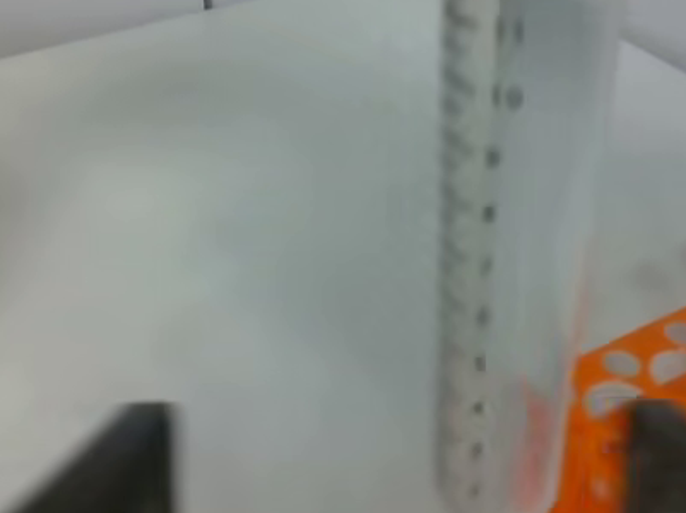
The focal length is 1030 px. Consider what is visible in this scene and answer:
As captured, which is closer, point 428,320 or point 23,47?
point 428,320

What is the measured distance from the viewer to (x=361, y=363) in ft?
1.70

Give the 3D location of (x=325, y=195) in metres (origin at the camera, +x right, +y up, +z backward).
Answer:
(-0.011, 0.038, -0.637)

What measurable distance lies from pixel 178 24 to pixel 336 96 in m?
0.17

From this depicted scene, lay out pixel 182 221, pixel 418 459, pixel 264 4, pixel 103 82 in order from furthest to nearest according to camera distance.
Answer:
pixel 264 4, pixel 103 82, pixel 182 221, pixel 418 459

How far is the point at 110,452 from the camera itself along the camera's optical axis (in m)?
0.11

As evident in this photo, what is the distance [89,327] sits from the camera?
537 mm

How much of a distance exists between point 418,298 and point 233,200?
0.460ft

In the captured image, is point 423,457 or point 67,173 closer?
point 423,457

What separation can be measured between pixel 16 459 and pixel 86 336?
0.271ft

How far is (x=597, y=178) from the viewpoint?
65.0 cm

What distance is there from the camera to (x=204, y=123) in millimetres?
702

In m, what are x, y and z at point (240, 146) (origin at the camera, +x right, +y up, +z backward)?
(-0.068, 0.073, -0.679)

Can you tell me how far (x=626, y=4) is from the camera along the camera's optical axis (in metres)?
0.81

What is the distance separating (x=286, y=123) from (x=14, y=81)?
202 millimetres

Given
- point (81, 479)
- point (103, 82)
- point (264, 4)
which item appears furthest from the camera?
point (264, 4)

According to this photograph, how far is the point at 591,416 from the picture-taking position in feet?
1.39

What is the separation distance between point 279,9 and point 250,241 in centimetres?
32.1

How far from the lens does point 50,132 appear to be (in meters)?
0.69

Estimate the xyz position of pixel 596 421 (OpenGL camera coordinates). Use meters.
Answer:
(0.102, -0.066, -0.418)

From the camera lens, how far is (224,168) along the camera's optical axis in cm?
65.8

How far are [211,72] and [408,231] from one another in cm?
23.7

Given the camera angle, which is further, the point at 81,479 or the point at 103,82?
the point at 103,82
